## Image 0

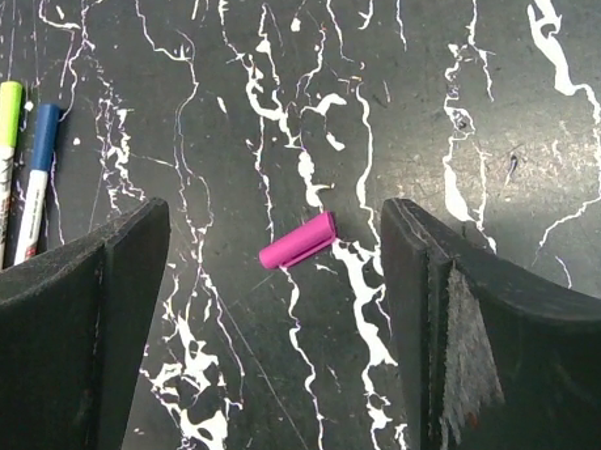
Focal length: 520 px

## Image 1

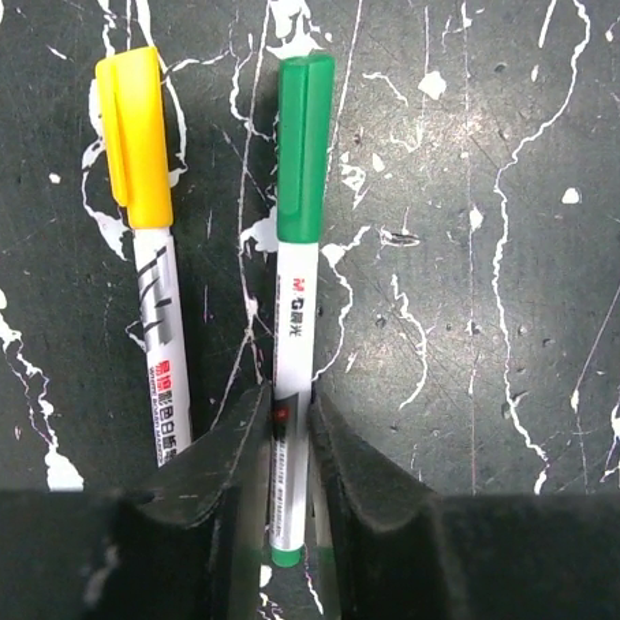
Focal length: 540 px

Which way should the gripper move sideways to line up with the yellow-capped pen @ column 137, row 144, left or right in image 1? Left
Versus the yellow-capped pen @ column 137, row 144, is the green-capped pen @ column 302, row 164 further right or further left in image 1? Right
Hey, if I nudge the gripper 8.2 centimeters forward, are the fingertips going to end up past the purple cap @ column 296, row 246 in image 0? Yes
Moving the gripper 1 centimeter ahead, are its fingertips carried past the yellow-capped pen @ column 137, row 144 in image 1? No
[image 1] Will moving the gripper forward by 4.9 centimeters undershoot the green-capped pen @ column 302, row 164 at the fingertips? No
